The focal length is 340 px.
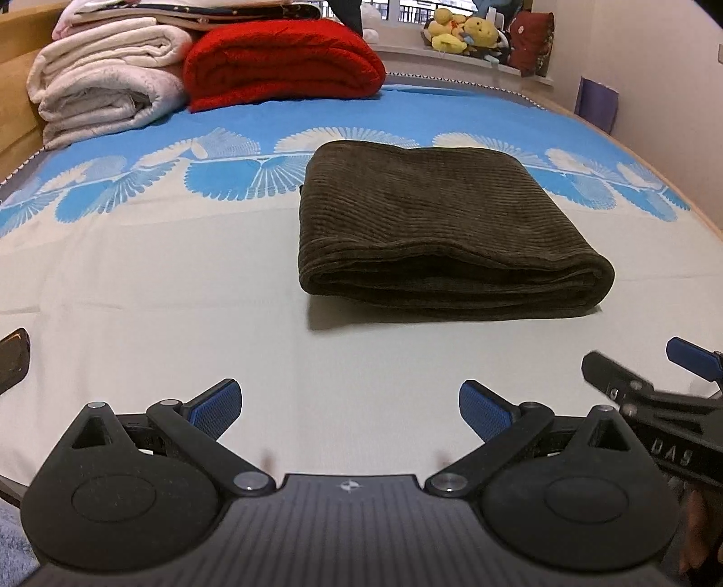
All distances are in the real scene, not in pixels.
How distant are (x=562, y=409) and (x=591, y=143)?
1.059 meters

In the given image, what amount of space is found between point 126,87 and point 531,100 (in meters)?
1.598

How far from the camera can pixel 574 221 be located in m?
0.439

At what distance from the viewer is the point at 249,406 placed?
8.83 inches

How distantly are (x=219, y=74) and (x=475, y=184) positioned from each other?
2.564ft

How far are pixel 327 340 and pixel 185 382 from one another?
4.71 inches

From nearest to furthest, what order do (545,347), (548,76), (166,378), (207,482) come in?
(207,482) < (166,378) < (545,347) < (548,76)

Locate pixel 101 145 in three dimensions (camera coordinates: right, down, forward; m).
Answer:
(-0.693, -0.429, 0.659)

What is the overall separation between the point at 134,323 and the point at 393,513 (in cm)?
30.3

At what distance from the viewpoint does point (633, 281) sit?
13.60 inches

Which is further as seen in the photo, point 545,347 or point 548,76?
point 548,76

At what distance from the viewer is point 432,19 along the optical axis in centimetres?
121.7

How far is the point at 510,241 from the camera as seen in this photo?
31.1cm

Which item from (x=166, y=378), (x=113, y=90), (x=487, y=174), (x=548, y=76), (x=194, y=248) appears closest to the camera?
(x=166, y=378)

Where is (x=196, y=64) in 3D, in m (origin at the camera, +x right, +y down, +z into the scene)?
(-0.420, -0.640, 0.667)

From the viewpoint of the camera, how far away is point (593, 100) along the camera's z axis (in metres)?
1.019

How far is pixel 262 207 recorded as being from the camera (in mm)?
409

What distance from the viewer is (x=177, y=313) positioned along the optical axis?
28.0 centimetres

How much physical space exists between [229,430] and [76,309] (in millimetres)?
235

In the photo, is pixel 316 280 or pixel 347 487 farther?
pixel 316 280

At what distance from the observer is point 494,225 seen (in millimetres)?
330

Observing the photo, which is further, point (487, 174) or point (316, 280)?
point (487, 174)

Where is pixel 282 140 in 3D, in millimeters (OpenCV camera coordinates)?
(-135, -308, 585)
